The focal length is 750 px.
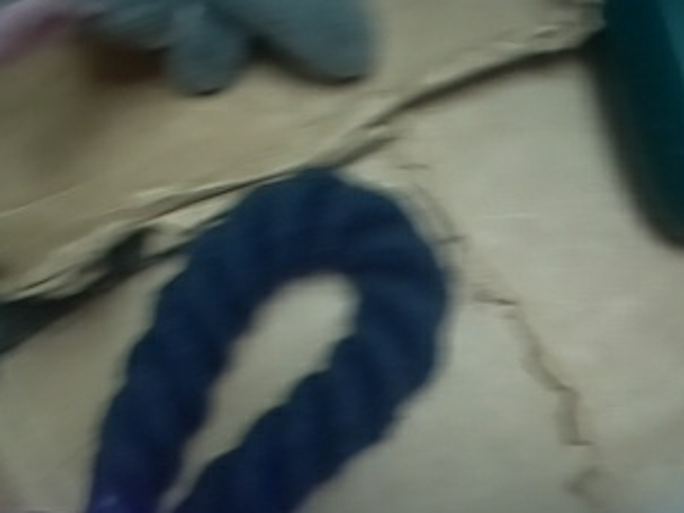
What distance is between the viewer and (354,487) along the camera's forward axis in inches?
5.44

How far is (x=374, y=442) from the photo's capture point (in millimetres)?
137

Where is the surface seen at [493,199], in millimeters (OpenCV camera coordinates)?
(30, -12, 148)

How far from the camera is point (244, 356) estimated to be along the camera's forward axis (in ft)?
0.48

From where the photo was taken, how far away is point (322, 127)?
0.15m

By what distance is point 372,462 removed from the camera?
5.47 inches

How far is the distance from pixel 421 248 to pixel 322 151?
30mm

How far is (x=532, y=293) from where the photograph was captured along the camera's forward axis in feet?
0.47

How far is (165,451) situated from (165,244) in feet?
0.13

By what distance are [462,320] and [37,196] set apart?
8.7 cm

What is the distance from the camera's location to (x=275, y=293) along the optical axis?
0.15 meters

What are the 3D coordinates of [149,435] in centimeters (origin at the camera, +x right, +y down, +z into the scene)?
(-3.5, 3.2, 13.2)

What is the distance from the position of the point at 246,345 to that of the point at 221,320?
0.047ft

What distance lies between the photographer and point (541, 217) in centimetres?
14.7

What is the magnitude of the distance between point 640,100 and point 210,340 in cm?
8.9

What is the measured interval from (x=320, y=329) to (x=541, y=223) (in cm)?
4.8

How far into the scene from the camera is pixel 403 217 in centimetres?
13.5

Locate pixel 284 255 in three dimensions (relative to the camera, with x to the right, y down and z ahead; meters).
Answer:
(-0.010, 0.000, 0.133)
